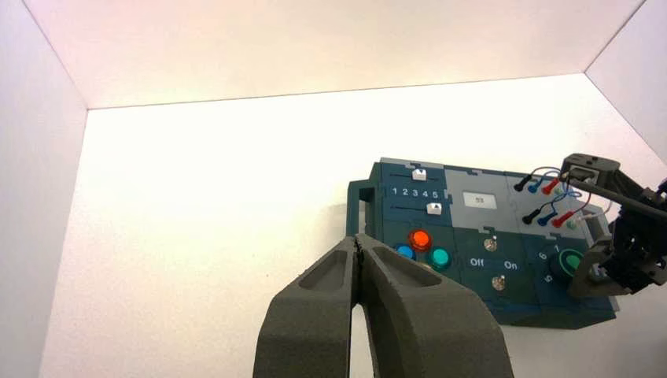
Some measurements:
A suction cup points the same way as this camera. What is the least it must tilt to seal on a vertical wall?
Around 57 deg.
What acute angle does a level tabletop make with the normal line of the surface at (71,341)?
Around 90 deg.
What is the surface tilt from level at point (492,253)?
Around 1 deg.
